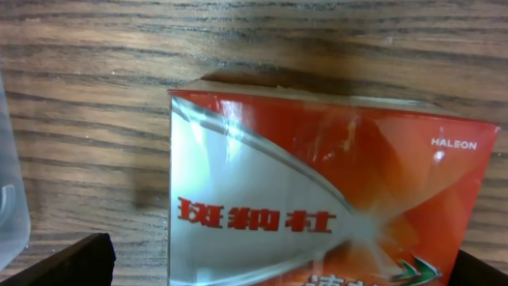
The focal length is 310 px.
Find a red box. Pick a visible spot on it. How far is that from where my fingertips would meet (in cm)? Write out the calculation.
Where the fingertips would meet: at (257, 252), depth ≈ 9.5 cm
Red box: at (327, 205), depth ≈ 7.1 cm
Ahead = object depth - fingertip depth = 7.1 - 9.5 = -2.4 cm
Right of the fingertips ≈ 1.6 cm
Down from the fingertips ≈ -1.9 cm
Straight-line distance = √(ahead² + right² + down²) = √((-2.4)² + 1.6² + (-1.9)²) = 3.5 cm
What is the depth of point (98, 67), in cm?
9.6
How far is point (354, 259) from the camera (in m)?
0.07
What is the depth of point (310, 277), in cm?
7.7
